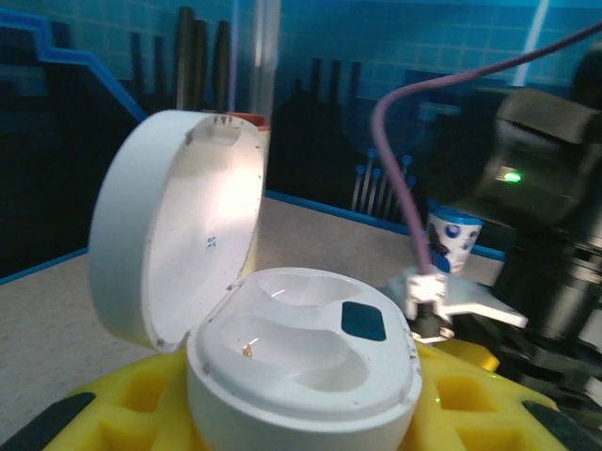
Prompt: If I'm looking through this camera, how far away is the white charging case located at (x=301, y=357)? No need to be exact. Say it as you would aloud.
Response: fifty-seven millimetres

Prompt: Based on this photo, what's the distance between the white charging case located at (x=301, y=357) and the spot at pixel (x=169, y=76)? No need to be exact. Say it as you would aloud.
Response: six hundred fifty-six millimetres

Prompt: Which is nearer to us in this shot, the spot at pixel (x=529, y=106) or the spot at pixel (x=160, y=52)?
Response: the spot at pixel (x=529, y=106)

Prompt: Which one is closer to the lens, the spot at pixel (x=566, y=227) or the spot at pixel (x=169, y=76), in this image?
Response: the spot at pixel (x=566, y=227)

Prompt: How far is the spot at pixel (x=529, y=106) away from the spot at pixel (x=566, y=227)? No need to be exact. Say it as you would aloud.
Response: seventy-seven millimetres

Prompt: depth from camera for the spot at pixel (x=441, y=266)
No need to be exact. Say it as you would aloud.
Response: five hundred sixty-four millimetres

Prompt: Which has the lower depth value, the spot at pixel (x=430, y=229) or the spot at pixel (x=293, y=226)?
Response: the spot at pixel (x=430, y=229)

